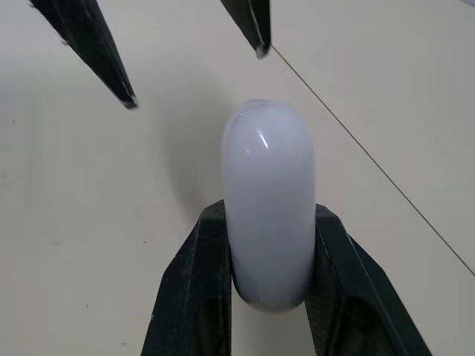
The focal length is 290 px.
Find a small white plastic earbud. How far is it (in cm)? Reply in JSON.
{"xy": [268, 159], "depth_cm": 6.1}
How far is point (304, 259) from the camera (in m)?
0.067
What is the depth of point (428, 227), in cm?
20.9
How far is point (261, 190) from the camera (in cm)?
6.2
